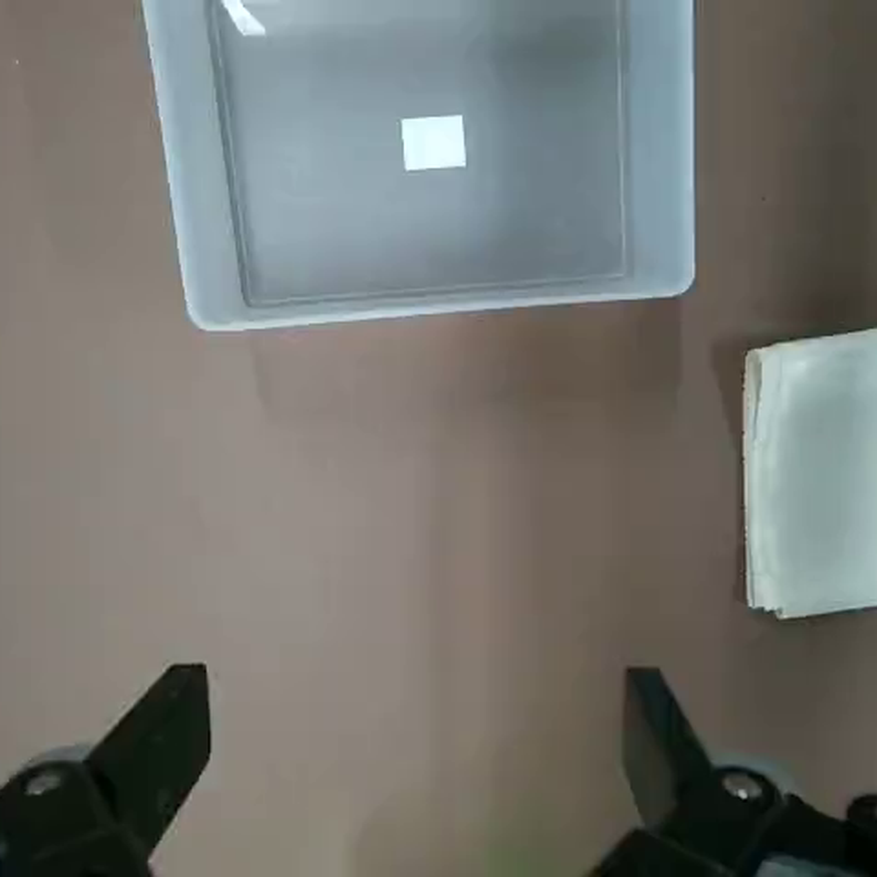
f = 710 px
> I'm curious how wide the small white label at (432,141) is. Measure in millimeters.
Around 45 millimeters, I'd say.
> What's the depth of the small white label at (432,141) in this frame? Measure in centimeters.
Roughly 52.5 centimeters.
